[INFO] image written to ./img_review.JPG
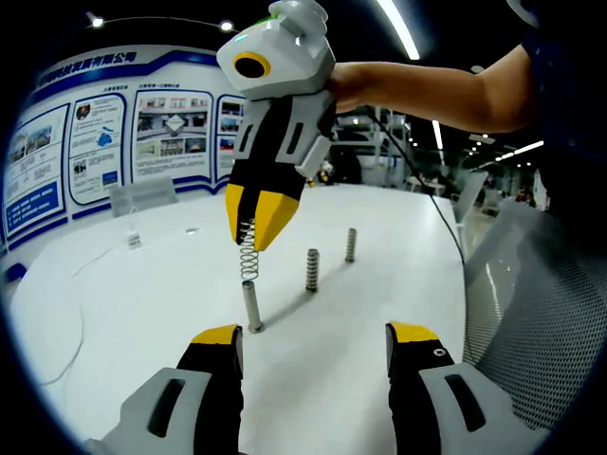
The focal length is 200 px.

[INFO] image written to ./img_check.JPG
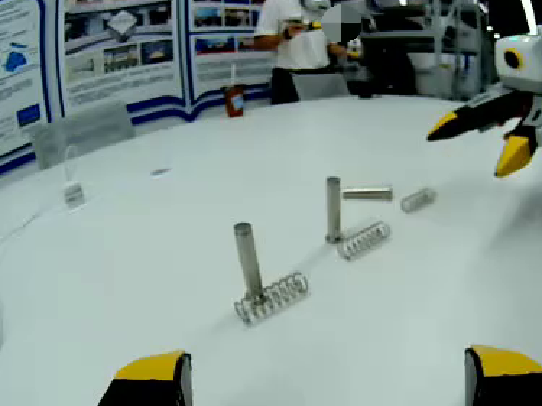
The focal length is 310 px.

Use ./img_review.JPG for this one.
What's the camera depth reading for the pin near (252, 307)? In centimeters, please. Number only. 16.9
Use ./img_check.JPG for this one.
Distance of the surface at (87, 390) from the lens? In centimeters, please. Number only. 13.9
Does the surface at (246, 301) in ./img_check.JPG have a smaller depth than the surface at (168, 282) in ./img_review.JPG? yes
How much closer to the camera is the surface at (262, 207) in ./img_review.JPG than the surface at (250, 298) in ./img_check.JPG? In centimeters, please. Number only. 6.8
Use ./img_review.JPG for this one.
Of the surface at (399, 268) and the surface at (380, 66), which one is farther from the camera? surface at (399, 268)
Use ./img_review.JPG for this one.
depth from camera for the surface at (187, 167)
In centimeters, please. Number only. 177.8
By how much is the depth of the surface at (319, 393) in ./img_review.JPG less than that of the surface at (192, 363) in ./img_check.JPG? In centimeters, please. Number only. 4.2
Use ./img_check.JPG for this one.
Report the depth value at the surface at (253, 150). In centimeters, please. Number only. 59.7
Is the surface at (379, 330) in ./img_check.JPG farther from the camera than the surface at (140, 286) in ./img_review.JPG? no
